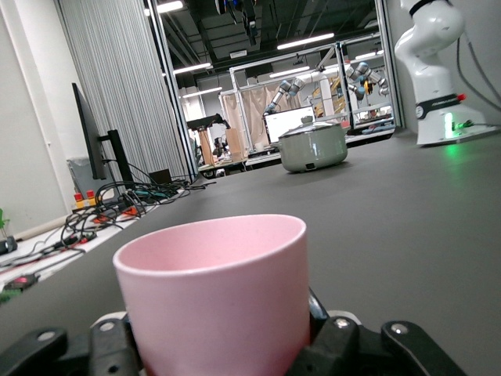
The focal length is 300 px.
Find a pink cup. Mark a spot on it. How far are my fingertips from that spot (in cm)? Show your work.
Where the fingertips would meet: pixel (234, 305), depth ≈ 16.4 cm
Pink cup: pixel (214, 290), depth ≈ 8.5 cm
Forward = object depth − fingertip depth = 8.5 − 16.4 = -7.9 cm
Right of the fingertips ≈ 0.0 cm
Down from the fingertips ≈ -3.5 cm
Straight-line distance = √(forward² + right² + down²) = √((-7.9)² + 0.0² + (-3.5)²) = 8.6 cm
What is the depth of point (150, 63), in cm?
273.8
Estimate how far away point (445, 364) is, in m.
0.089
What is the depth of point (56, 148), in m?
2.306
